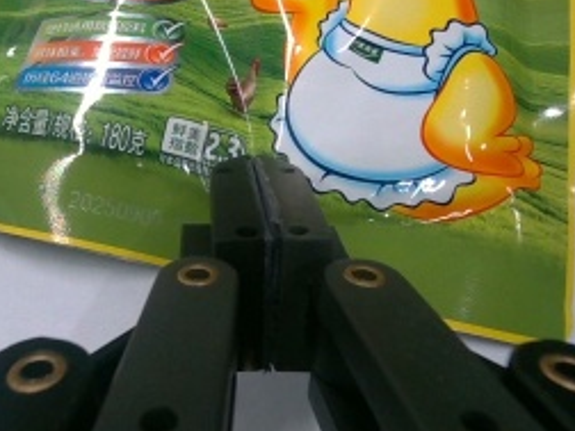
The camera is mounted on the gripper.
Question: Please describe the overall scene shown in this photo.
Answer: A black robotic gripper with its jaws together extends from the bottom of the view, over a glossy green package lying on a pale surface. The package has Chinese text, a grassy background and a cartoon yellow bird-like figure wearing a white apron.

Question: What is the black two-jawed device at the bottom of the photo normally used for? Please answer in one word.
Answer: Gripping

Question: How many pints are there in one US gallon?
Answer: There are eight pints in one US gallon.

Question: Work out how far the point at (x=204, y=158) is from the camera's viewpoint. Use mm.
Answer: Approximately 102 mm

